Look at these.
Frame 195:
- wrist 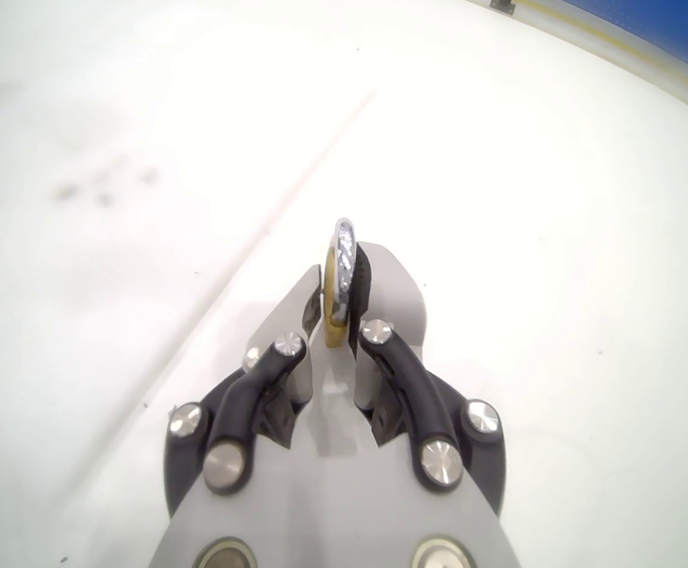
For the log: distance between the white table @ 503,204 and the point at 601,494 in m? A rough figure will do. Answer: about 0.17 meters
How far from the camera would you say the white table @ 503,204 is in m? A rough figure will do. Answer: about 0.19 meters
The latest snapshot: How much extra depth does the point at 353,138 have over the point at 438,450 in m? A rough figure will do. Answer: about 0.13 meters
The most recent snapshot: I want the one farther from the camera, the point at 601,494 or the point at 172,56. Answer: the point at 172,56
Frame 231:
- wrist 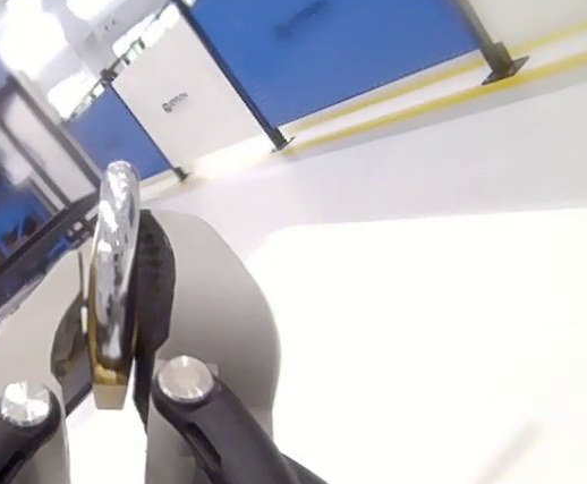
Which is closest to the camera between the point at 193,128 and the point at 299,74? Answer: the point at 299,74
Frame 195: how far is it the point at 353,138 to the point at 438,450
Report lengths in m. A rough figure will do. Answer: about 0.19 meters
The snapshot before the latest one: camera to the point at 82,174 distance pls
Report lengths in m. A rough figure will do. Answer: about 0.16 meters
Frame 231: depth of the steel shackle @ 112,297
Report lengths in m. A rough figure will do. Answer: about 0.11 meters
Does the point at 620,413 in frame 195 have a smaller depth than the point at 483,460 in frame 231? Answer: yep
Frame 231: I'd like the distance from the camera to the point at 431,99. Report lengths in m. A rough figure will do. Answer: about 2.61 meters
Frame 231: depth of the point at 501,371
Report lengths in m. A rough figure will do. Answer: about 0.39 meters
